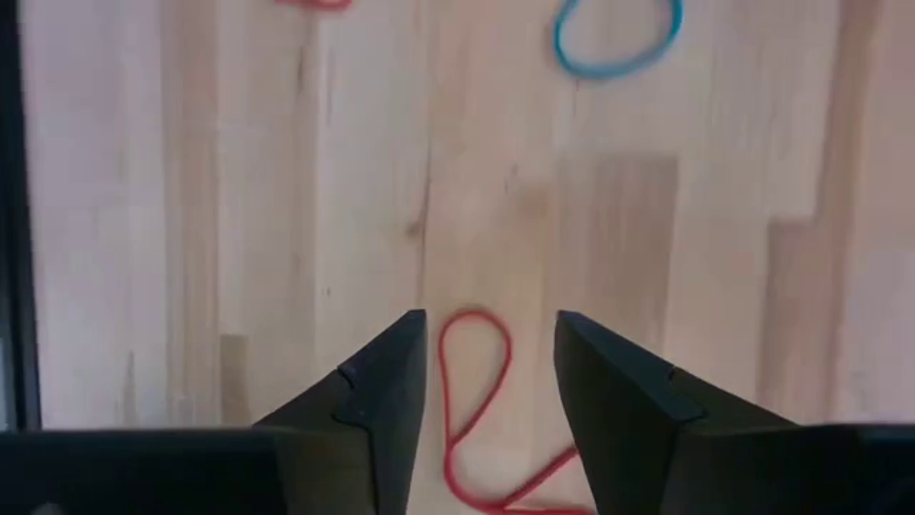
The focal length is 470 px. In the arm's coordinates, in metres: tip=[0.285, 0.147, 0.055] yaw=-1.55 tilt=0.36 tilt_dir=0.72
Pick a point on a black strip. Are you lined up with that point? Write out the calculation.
Black strip: at (23, 369)
Spot straight below the gripper: (525, 290)
Gap right in the picture ≈ -0.234 m
Gap up in the picture ≈ -0.046 m
Picture right, in the arm's axes = (cos(yaw), sin(yaw)) = (cos(-1.55), sin(-1.55)) = (0.021, -1.000)
Picture up, in the arm's axes = (-sin(yaw), cos(yaw)) = (1.000, 0.021)
Move = gap right × picture right + gap up × picture up = -0.234 × (0.021, -1.000) + (-0.046) × (1.000, 0.021) = (-0.051, 0.233) m
Goal = tip + move = (0.285, 0.147) + (-0.051, 0.233) = (0.234, 0.380) m
Length of the move = √((-0.051)² + 0.233²) = 0.239 m
Lined up (within 0.02 m)? 0.239 ≥ 0.02, so no
